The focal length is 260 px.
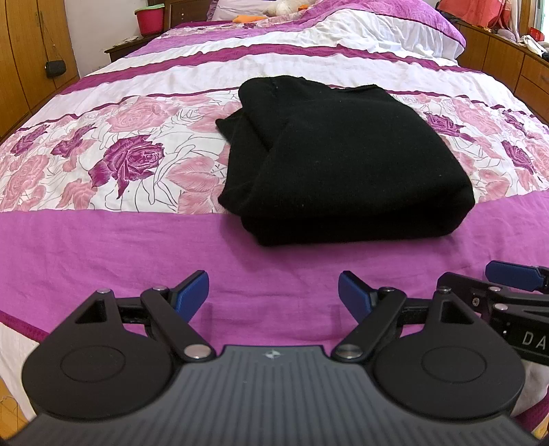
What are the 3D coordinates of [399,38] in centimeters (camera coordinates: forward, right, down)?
(74.3, 49.5, -69.8)

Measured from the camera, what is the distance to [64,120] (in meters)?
0.409

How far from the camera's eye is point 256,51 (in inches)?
24.38

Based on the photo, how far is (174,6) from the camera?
4.768 feet

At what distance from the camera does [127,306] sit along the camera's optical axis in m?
0.083

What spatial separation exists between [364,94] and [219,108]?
0.214 metres

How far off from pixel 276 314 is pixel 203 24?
1.941m

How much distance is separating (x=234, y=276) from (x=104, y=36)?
107.31 inches

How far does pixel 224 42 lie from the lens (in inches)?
31.57

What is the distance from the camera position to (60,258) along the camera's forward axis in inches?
7.28

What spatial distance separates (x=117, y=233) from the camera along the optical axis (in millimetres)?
200

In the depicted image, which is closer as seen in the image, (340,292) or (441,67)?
(340,292)

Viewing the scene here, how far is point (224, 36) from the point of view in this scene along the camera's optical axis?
96.2 cm

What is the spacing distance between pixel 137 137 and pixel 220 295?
0.252 meters

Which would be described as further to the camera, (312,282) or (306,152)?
(306,152)

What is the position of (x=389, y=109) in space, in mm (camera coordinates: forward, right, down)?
(244, 126, -116)

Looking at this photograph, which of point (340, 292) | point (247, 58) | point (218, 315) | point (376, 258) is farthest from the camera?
point (247, 58)
